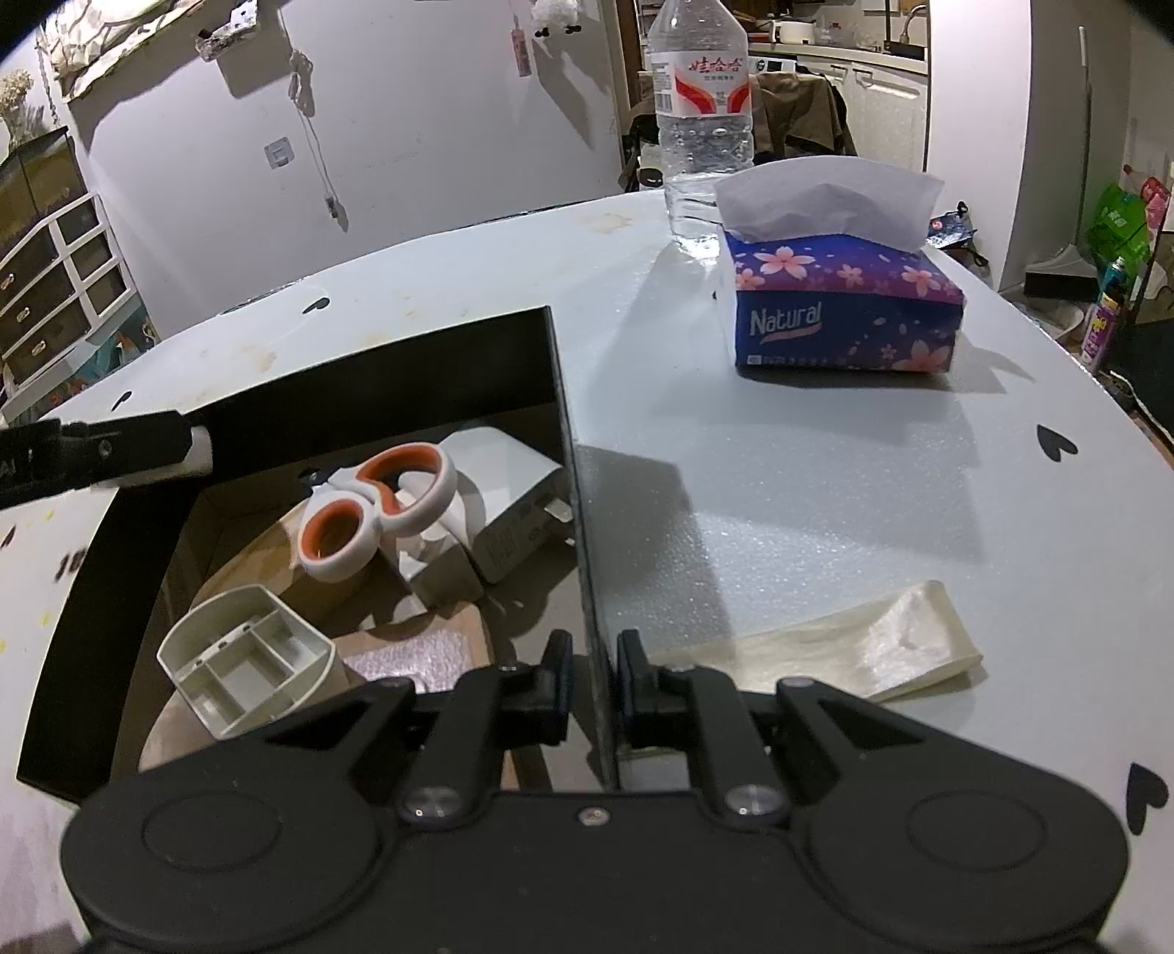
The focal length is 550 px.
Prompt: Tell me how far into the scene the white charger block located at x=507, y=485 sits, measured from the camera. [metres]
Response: ~0.185 m

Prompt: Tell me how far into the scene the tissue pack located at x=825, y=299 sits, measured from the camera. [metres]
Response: ~0.217 m

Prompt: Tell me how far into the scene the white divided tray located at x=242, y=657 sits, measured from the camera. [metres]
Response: ~0.144 m

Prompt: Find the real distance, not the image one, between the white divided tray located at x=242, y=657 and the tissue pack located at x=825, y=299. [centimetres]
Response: ~26.9 cm

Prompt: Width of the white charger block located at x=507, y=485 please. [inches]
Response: ~1.7 in

